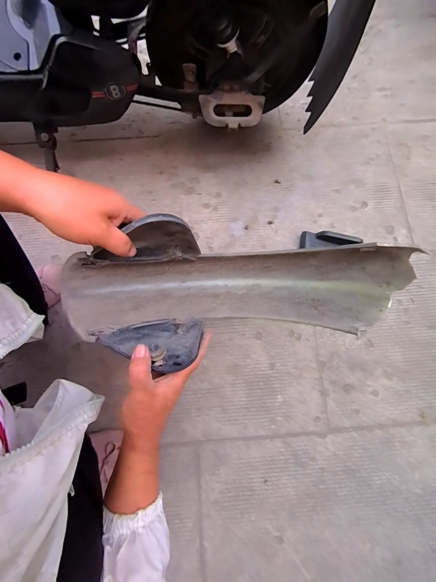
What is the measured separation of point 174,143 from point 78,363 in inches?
24.55

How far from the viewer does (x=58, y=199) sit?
216 mm

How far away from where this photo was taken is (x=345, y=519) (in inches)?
19.62

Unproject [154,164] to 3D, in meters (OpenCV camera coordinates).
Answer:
(-0.175, -0.346, 0.663)

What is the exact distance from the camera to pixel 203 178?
25.88 inches

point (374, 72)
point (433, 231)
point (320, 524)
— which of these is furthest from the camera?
point (374, 72)

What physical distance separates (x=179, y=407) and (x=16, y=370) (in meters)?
0.39

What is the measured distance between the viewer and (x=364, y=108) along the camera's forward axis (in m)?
0.70

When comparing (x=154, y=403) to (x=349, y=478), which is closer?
(x=154, y=403)

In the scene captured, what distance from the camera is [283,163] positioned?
667 mm

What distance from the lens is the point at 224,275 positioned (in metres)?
0.43

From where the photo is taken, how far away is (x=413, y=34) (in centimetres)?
75.5

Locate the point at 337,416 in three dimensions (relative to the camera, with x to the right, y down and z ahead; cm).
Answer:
(26.5, 28.0, 54.1)

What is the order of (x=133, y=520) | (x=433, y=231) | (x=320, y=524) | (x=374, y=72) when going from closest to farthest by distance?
(x=133, y=520) → (x=320, y=524) → (x=433, y=231) → (x=374, y=72)

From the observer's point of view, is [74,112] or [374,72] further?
[374,72]

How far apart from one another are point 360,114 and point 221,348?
2.524 feet

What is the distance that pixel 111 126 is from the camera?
68.2 cm

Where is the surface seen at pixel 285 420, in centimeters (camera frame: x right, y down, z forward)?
(15.0, 28.8, 54.1)

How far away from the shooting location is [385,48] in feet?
2.46

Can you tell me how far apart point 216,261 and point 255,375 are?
0.992 ft

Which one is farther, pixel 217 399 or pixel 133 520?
pixel 217 399

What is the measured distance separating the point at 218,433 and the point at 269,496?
0.526 ft

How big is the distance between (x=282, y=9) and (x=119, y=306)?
22.75 inches
